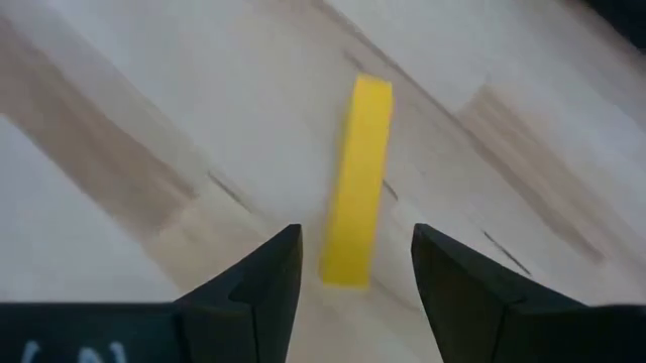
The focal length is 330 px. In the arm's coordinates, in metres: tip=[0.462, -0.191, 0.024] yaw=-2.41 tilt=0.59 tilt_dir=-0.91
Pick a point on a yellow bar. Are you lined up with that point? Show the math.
Yellow bar: pixel (359, 182)
Spot straight below the gripper: (359, 238)
Gap right in the picture ~ 0.000 m
Gap up in the picture ~ 0.018 m
Picture right, in the arm's axes = (cos(yaw), sin(yaw)) = (cos(-2.41), sin(-2.41)) = (-0.744, -0.668)
Picture up, in the arm's axes = (-sin(yaw), cos(yaw)) = (0.668, -0.744)
Move = gap right * picture right + gap up * picture up = 0.000 * (-0.744, -0.668) + 0.018 * (0.668, -0.744) = (0.012, -0.013) m
Goal = tip + move = (0.462, -0.191) + (0.012, -0.013) = (0.474, -0.204) m
Distance to move = sqrt(0.012**2 + (-0.013)**2) = 0.018 m
Lined up (within 0.02 m)? 0.018 < 0.02, so yes
